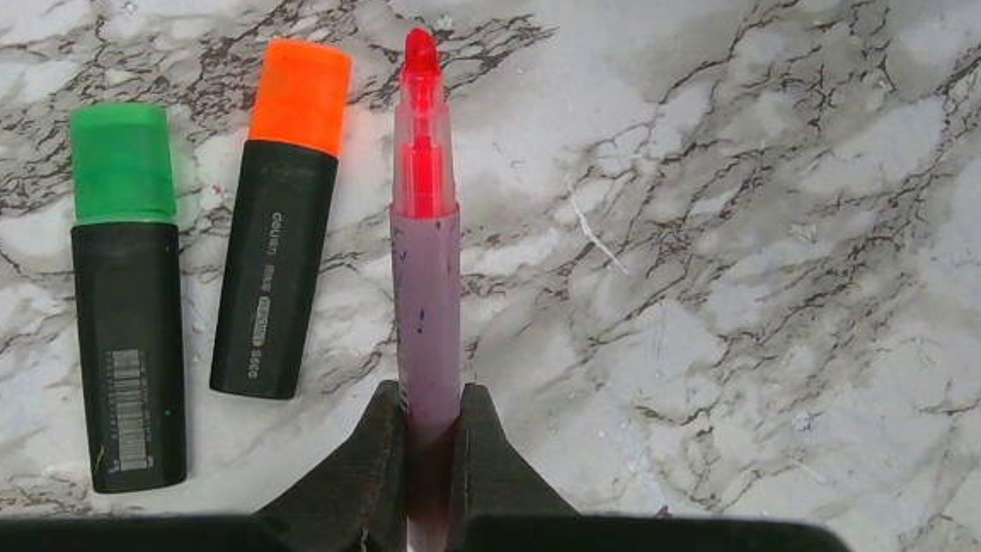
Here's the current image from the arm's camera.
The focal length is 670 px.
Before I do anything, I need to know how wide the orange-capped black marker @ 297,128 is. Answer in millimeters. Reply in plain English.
Best guess: 26 mm.

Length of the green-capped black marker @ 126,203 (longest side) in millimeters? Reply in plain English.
107 mm.

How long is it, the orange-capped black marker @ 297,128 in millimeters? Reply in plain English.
Roughly 106 mm.

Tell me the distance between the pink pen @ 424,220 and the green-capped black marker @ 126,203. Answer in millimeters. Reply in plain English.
About 121 mm.

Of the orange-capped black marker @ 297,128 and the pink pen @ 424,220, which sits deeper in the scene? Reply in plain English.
That would be the orange-capped black marker.

